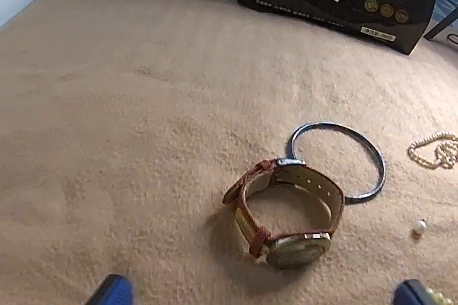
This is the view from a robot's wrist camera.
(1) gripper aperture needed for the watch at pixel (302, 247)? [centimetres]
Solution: 5.7 cm
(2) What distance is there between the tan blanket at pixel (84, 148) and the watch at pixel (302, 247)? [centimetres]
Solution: 13.8 cm
